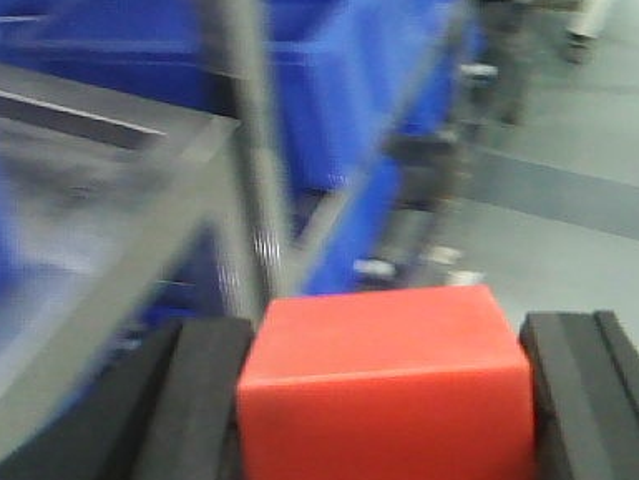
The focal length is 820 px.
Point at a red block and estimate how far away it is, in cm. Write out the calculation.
Pixel: (375, 457)
Edge pixels: (243, 451), (533, 440)
Size in pixels = sqrt((533 - 243)^2 + (451 - 440)^2) = 290 px
Actual size: about 3.4 cm
Depth = focal length * actual size / size in pixels = 820 * 3.4 / 290 = 9.6 cm
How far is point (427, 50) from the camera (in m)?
1.083
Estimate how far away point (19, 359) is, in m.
0.433
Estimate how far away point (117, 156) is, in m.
0.592
